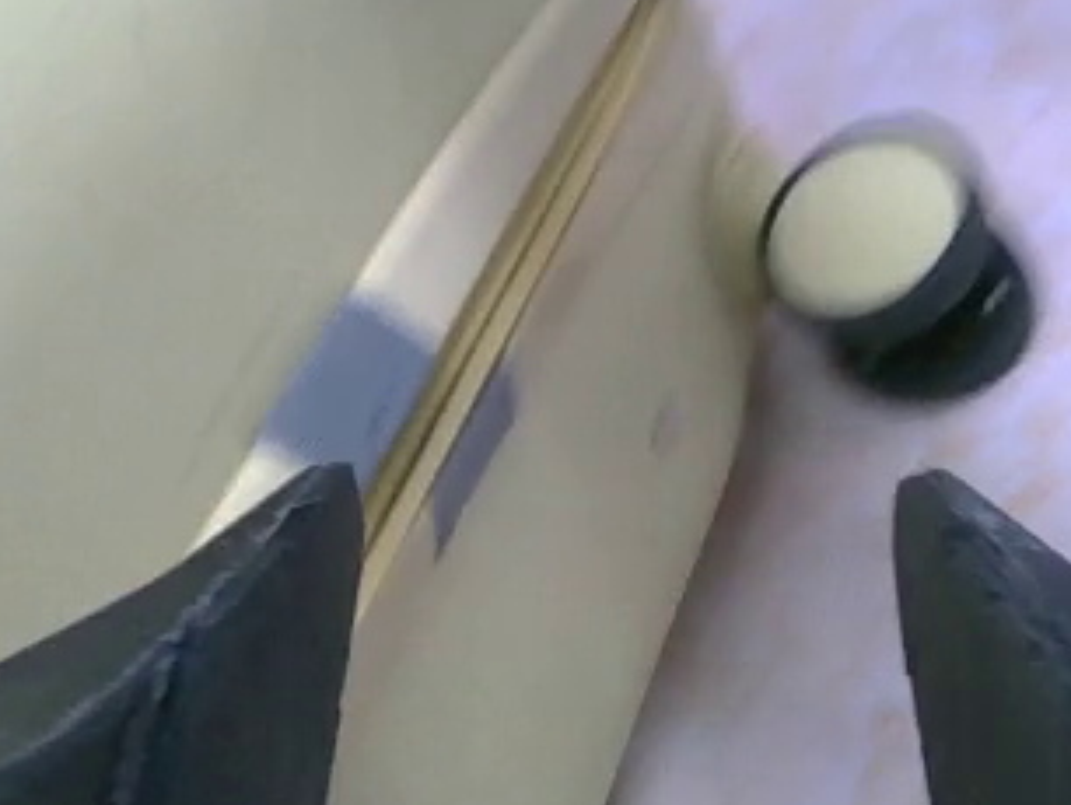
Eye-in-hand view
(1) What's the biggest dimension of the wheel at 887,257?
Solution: 6.8 centimeters.
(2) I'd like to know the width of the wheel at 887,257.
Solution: Maybe 4.5 centimeters.
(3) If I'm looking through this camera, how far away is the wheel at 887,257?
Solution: Around 29.0 centimeters.
